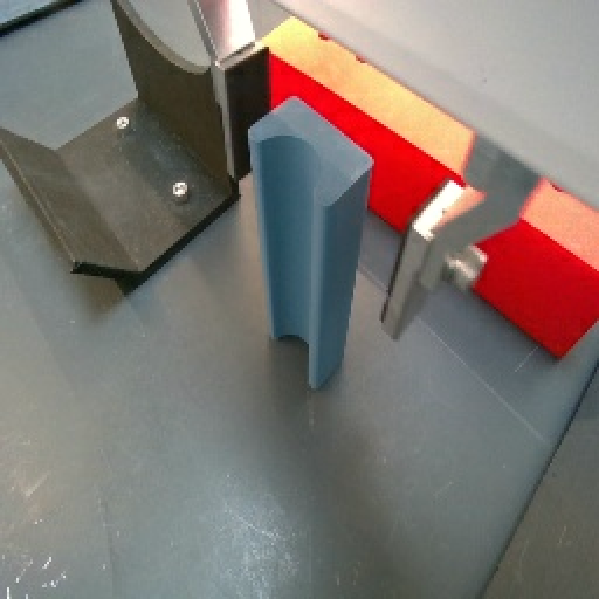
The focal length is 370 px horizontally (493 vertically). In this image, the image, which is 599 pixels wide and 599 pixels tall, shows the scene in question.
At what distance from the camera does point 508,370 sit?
194 millimetres

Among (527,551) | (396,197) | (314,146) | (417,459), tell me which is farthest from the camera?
(396,197)

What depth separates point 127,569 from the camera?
0.16 metres

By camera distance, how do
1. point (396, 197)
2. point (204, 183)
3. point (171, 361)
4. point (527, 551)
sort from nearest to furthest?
point (527, 551) → point (171, 361) → point (396, 197) → point (204, 183)

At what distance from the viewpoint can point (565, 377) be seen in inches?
7.54

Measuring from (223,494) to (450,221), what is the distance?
132mm

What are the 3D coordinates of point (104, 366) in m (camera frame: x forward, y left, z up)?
(0.198, 0.102, -0.026)

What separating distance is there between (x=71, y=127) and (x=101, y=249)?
0.434 feet

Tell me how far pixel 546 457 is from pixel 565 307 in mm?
56

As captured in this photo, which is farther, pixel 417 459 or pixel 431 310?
pixel 431 310

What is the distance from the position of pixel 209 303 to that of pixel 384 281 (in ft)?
0.34

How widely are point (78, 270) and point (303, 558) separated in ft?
0.49

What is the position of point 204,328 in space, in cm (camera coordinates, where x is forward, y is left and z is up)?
(20.7, 5.0, -1.1)

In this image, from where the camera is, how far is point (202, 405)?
7.39 inches

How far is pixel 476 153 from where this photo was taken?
8.9 centimetres

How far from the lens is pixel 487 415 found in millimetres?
184

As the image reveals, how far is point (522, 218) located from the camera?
173 mm

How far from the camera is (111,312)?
0.21 m

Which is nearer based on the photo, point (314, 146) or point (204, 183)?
point (314, 146)

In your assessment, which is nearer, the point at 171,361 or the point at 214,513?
the point at 214,513

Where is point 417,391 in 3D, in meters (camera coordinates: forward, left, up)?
(0.189, -0.065, -0.035)

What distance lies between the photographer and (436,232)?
10.3 centimetres

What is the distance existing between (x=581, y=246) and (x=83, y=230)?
256mm
